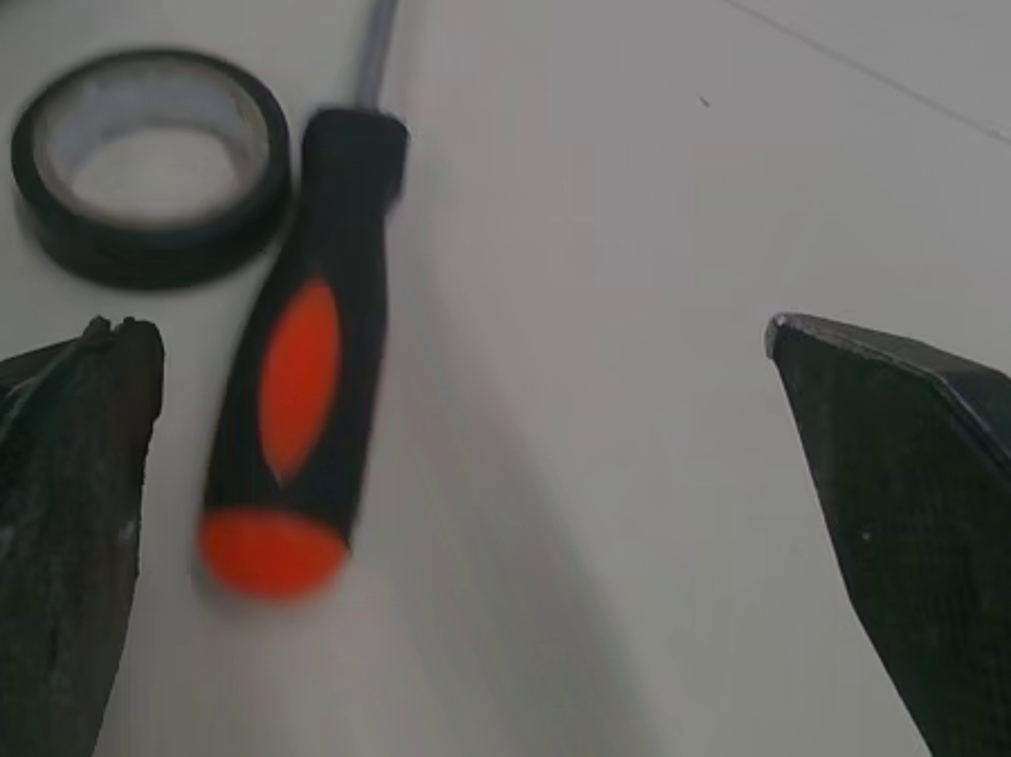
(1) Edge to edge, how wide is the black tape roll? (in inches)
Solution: 2.0in
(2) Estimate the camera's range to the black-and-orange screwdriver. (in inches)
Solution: 5.2in
